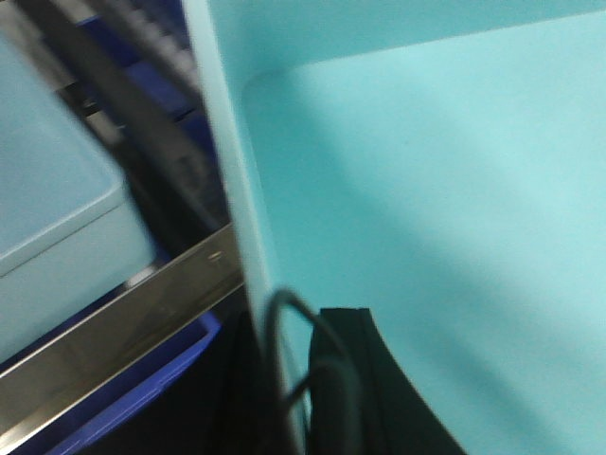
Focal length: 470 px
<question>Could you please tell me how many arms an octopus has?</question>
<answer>An octopus has eight arms.</answer>
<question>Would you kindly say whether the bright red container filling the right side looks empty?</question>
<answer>The container on the right is actually turquoise rather than red, and the part of it in view looks empty.</answer>
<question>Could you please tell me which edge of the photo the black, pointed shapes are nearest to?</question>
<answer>They are nearest to the bottom edge of the photo.</answer>
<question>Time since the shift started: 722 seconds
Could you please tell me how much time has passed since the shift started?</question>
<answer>722 seconds have passed since the shift started.</answer>
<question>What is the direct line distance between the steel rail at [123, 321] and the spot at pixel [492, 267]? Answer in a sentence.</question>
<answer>The spot at pixel [492, 267] lies at a distance from the steel rail at [123, 321] of about 249 millimeters.</answer>
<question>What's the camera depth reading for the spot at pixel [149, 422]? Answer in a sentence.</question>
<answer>Seen from the camera, the spot at pixel [149, 422] lies at a depth of 64 millimeters.</answer>
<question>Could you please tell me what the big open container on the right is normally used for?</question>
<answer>It is normally used for holding, storing or carrying items.</answer>
